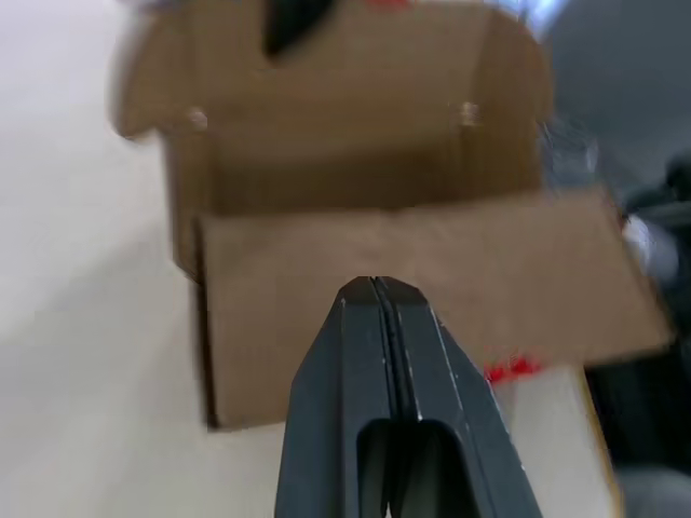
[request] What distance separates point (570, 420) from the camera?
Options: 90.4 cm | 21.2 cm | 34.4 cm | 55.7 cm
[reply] 21.2 cm
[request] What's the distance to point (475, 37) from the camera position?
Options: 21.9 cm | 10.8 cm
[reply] 21.9 cm
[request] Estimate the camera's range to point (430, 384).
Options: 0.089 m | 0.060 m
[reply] 0.060 m
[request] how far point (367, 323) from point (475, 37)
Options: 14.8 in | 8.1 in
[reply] 8.1 in
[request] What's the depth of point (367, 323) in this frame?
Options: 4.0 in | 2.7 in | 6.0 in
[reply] 2.7 in
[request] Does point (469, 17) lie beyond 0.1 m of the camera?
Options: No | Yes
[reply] Yes
